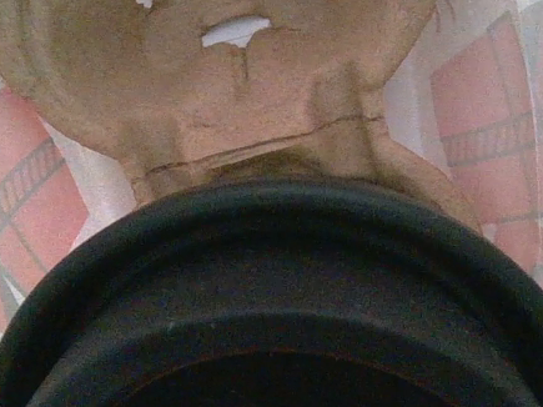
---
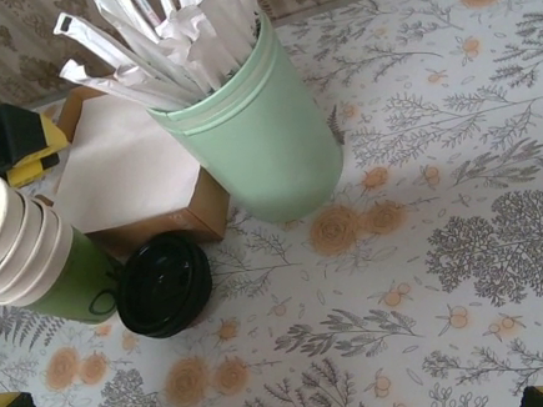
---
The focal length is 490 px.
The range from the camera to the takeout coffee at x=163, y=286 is 427mm.
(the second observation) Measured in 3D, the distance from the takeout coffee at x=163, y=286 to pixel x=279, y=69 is 215mm.
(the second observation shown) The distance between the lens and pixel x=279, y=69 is 328mm.
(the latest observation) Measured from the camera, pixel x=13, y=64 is 720mm away.
